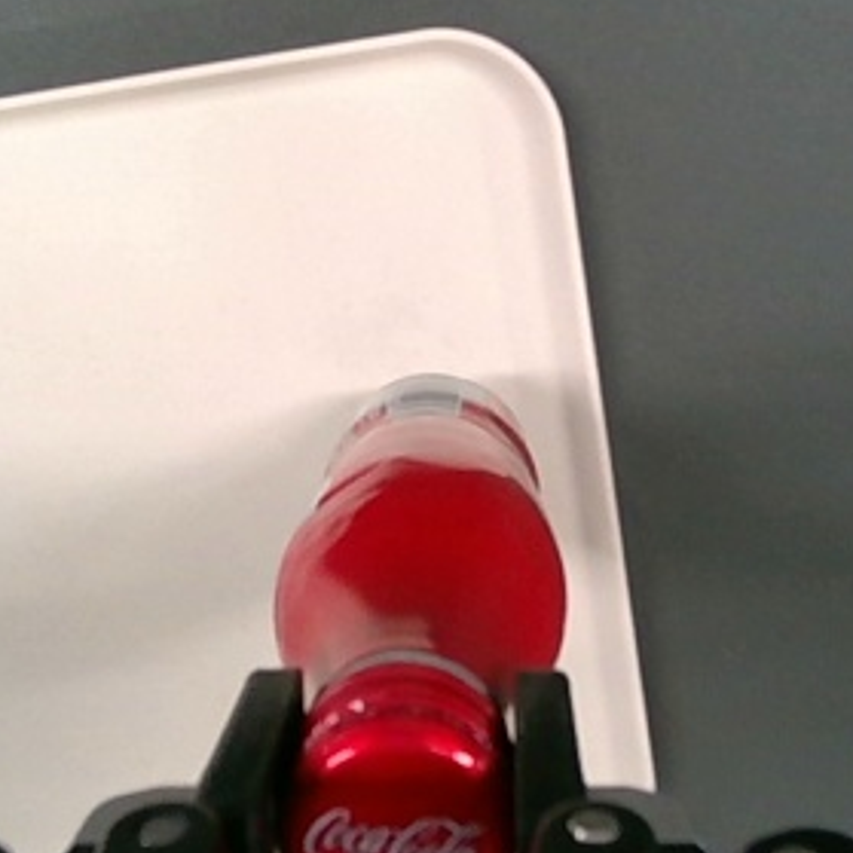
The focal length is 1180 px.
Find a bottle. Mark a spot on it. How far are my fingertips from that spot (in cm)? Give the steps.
Where the fingertips would meet: pixel (392, 737), depth ≈ 15.5 cm
Bottle: pixel (423, 591), depth ≈ 15.8 cm
Ahead = object depth − fingertip depth = 15.8 − 15.5 = 0.3 cm
Right of the fingertips ≈ 0.4 cm
Down from the fingertips ≈ -1.9 cm
Distance = √(ahead² + right² + down²) = √(0.3² + 0.4² + (-1.9)²) = 2.0 cm
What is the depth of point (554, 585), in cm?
17.6
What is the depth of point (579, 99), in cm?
30.5
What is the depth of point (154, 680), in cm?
32.8
